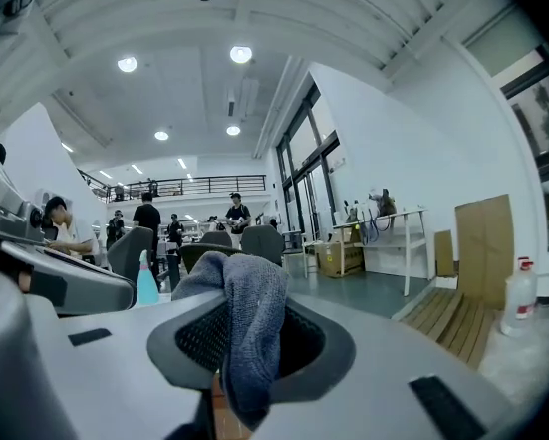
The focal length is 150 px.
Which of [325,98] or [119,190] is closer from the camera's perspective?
[325,98]

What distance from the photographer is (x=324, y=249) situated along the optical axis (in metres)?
2.213

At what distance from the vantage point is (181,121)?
429.6 centimetres

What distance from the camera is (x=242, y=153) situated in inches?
260.74

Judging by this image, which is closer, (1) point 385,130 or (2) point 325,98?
(1) point 385,130

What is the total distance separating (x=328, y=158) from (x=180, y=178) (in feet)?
18.742

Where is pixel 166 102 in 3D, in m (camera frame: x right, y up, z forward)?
(-3.347, 3.825, 3.343)

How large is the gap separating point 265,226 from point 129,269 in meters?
1.171

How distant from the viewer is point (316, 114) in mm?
3543

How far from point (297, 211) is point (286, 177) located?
150.8 centimetres

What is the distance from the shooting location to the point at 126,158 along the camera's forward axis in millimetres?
4757

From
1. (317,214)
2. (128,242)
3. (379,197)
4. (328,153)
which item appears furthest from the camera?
(317,214)

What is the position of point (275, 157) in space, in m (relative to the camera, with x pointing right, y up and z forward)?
(0.071, 2.597, 5.965)

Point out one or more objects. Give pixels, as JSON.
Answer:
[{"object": "cloth", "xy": [245, 316]}]

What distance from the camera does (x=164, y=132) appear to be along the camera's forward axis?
4.297 metres

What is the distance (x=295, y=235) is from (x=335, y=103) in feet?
12.243

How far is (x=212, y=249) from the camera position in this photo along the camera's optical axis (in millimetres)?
736

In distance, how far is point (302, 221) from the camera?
15.710ft
